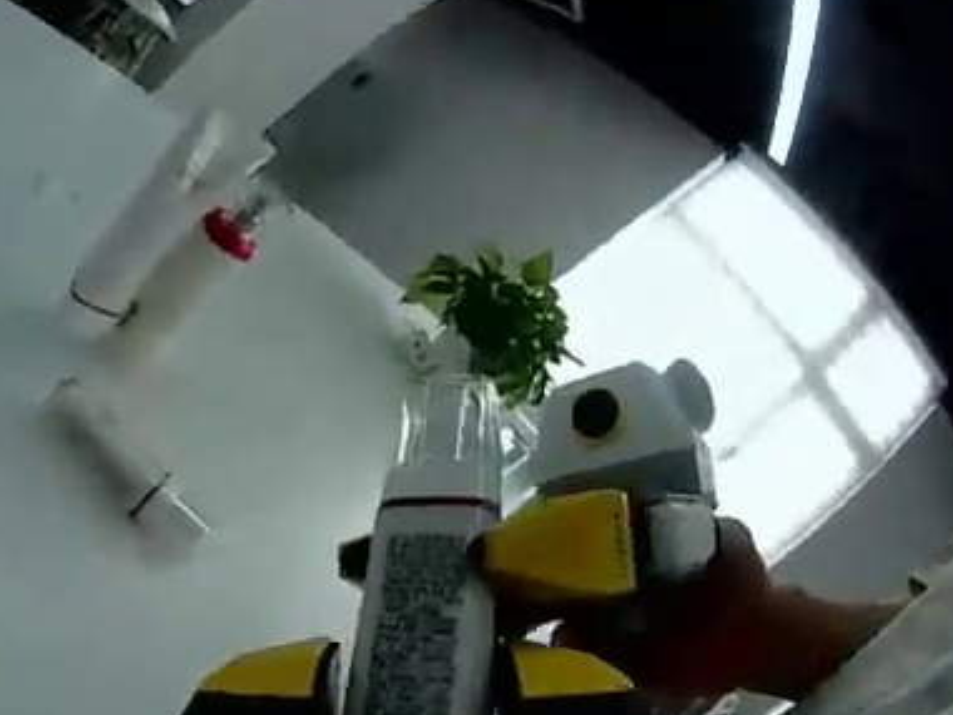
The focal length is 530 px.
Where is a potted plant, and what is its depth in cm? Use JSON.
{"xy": [500, 304], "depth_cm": 104.9}
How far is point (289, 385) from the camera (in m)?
0.56
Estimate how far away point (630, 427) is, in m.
0.21
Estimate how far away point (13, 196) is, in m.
0.32
